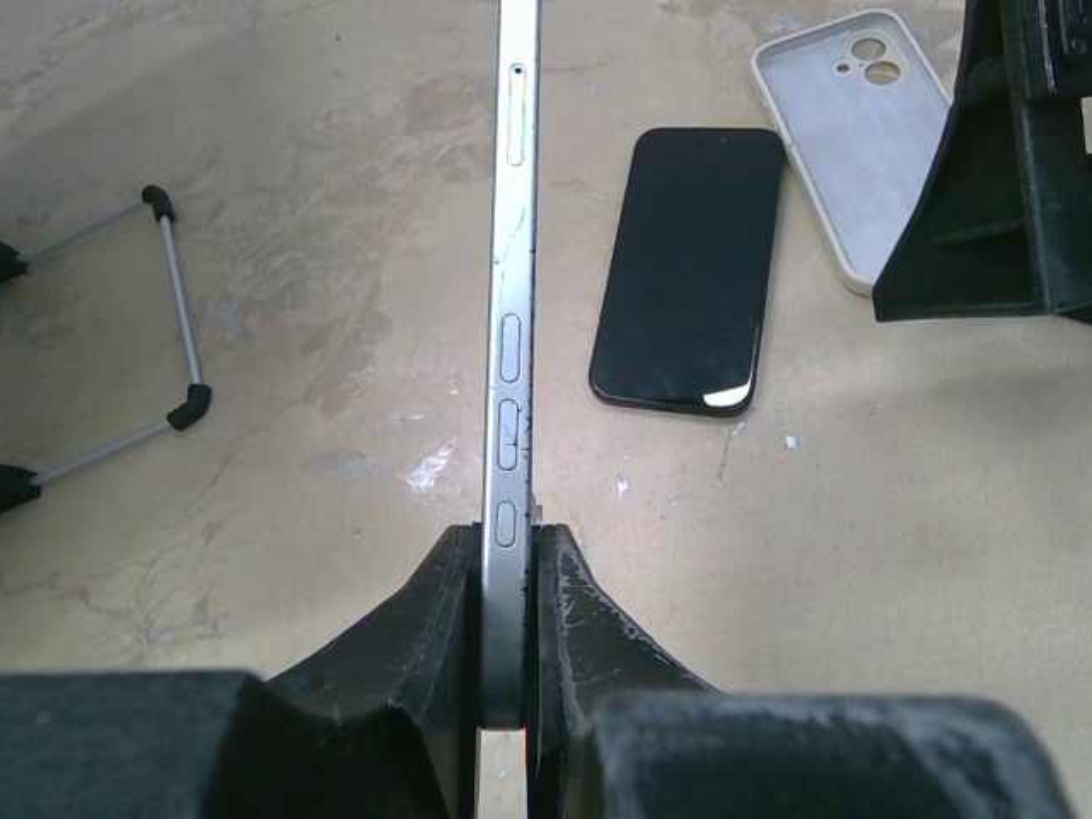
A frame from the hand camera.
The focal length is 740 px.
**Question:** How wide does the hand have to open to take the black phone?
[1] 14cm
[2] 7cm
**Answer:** [2]

